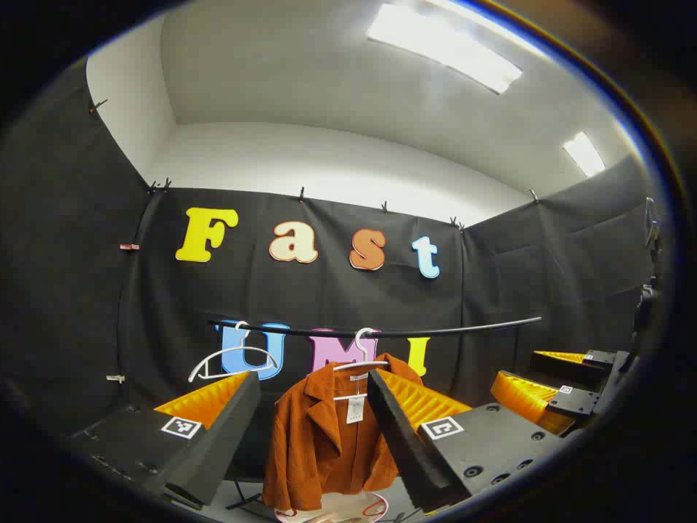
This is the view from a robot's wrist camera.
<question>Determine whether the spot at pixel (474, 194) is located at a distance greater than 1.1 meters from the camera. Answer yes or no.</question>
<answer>yes</answer>
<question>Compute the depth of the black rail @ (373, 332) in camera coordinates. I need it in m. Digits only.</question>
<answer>0.51</answer>
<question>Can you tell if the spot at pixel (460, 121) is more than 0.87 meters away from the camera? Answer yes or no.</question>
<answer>yes</answer>
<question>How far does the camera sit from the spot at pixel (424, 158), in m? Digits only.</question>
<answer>2.19</answer>
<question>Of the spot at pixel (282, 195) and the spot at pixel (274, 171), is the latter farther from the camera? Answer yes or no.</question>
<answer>yes</answer>
